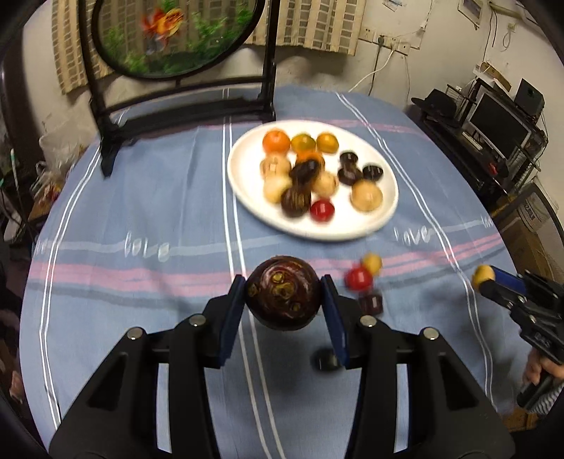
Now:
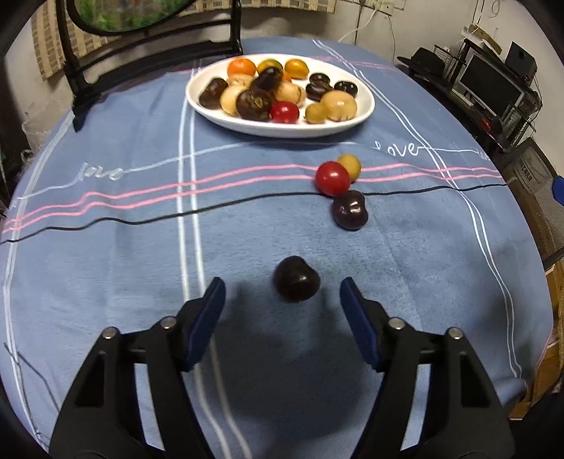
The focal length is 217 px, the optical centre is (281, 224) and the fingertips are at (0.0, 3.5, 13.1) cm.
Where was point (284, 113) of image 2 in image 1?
[322, 213]
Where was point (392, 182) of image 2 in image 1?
[405, 273]
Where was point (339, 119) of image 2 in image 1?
[367, 211]
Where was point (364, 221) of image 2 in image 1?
[379, 312]
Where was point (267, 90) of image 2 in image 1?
[306, 181]
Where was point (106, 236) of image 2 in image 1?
[161, 314]
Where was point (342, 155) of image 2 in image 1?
[367, 252]
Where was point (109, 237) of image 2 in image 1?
[165, 316]
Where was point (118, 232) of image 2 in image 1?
[174, 313]
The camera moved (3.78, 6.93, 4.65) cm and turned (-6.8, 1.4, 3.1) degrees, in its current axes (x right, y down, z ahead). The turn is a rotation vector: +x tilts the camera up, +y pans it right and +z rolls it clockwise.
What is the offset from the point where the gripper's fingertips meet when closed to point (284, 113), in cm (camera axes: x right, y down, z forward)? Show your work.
Same point in image 1: (322, 213)
Lens distortion: too large to triangulate
Depth ≈ 20.8 cm
Right of the camera ≈ 0.3 cm
Down from the camera ≈ -11.6 cm
Offset = (right, down, depth) - fingertips = (0.3, -11.6, 20.8) - (0.0, 3.5, 13.1) = (0.3, -15.1, 7.7) cm
Would the fingertips close on that exact spot? no
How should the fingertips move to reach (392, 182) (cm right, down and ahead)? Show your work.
Same point in image 1: (405, 273)
Lens distortion: too large to triangulate
Depth ≈ 20.8 cm
Right of the camera ≈ 11.9 cm
Down from the camera ≈ -4.5 cm
Offset = (right, down, depth) - fingertips = (11.9, -4.5, 20.8) - (0.0, 3.5, 13.1) = (11.9, -8.0, 7.7) cm
Would the fingertips close on that exact spot? no
